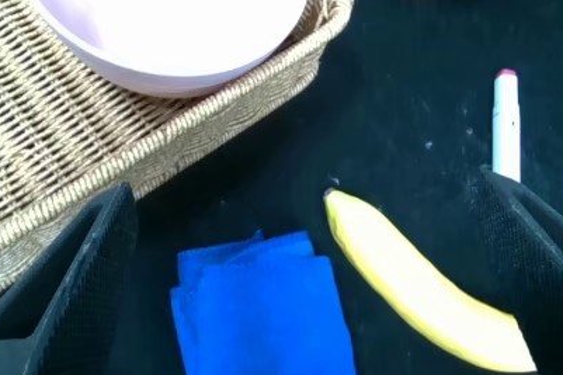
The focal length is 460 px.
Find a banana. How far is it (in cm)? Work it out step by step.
Location: (476, 332)
Edges: (328, 215), (525, 371)
Span in the image = √((525 - 328)² + (371 - 215)²) = 251 px
Actual span ≈ 15.0 cm
Distance from the camera = focal length × actual span / span in the image = 460 × 15.0 / 251 = 27.5 cm
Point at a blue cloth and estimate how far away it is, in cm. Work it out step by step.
Location: (264, 339)
Edges: (184, 362), (348, 336)
Span in the image = √((348 - 184)² + (362 - 336)²) = 166 px
Actual span ≈ 9.1 cm
Distance from the camera = focal length × actual span / span in the image = 460 × 9.1 / 166 = 25.2 cm
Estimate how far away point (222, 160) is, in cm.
29.2
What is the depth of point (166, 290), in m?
0.266
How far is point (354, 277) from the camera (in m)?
0.287
